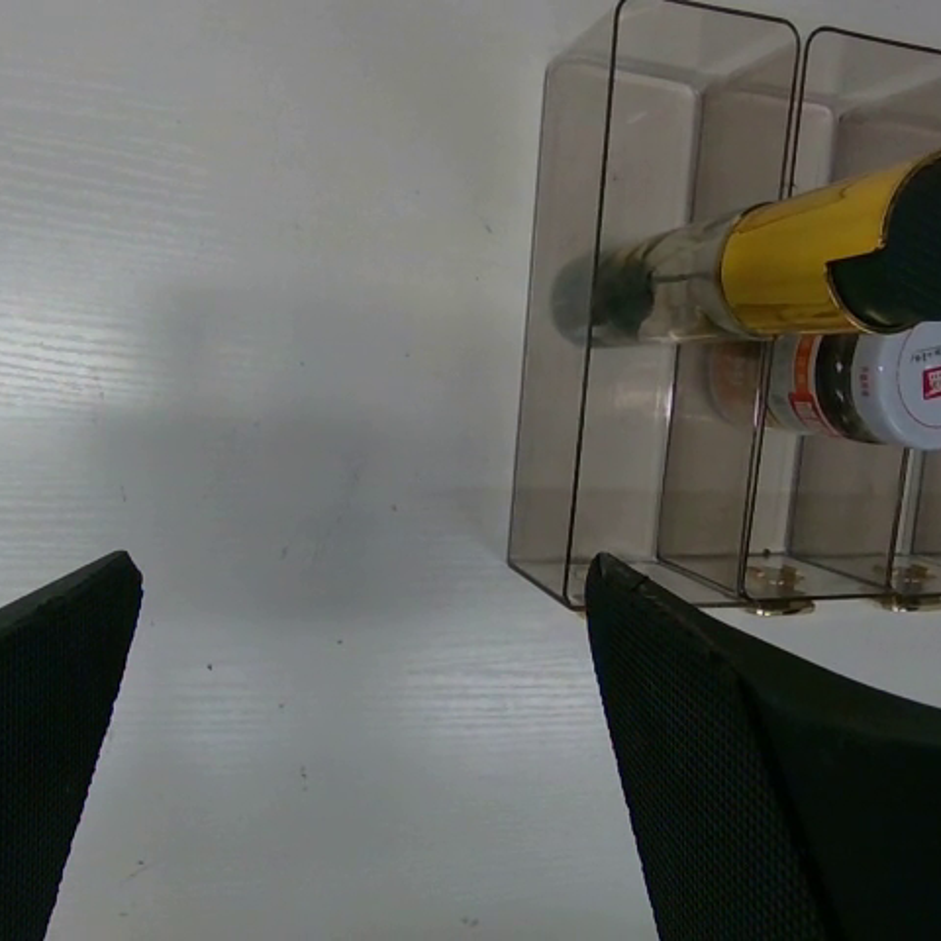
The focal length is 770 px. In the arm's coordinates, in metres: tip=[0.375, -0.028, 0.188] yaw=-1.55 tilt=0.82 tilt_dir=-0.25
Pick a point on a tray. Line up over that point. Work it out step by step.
Tray: at (624, 461)
Going straight down, the gripper lands at: (255, 477)
Gap right in the image ≈ 0.172 m
Gap up in the image ≈ 0.003 m
Image right, in the arm's axes = (cos(yaw), sin(yaw)) = (cos(-1.55), sin(-1.55)) = (0.021, -1.000)
Image up, in the arm's axes = (-sin(yaw), cos(yaw)) = (1.000, 0.021)
Move = gap right * image right + gap up * image up = 0.172 * (0.021, -1.000) + 0.003 * (1.000, 0.021) = (0.007, -0.172) m
Target = tip + move = (0.375, -0.028) + (0.007, -0.172) = (0.382, -0.200) m
Length of the move = sqrt(0.007^2 + (-0.172)^2) = 0.172 m
Lined up before moving (within 0.02 m)? 0.172 >= 0.02, so no
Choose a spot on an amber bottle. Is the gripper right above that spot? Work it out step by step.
Amber bottle: at (781, 265)
Going straight down, the gripper lands at: (255, 477)
Gap right in the image ≈ 0.126 m
Gap up in the image ≈ 0.068 m
Image right, in the arm's axes = (cos(yaw), sin(yaw)) = (cos(-1.55), sin(-1.55)) = (0.021, -1.000)
Image up, in the arm's axes = (-sin(yaw), cos(yaw)) = (1.000, 0.021)
Move = gap right * image right + gap up * image up = 0.126 * (0.021, -1.000) + 0.068 * (1.000, 0.021) = (0.071, -0.125) m
Target = tip + move = (0.375, -0.028) + (0.071, -0.125) = (0.446, -0.153) m
Length of the move = sqrt(0.071^2 + (-0.125)^2) = 0.144 m
Lined up (within 0.02 m)? 0.144 >= 0.02, so no
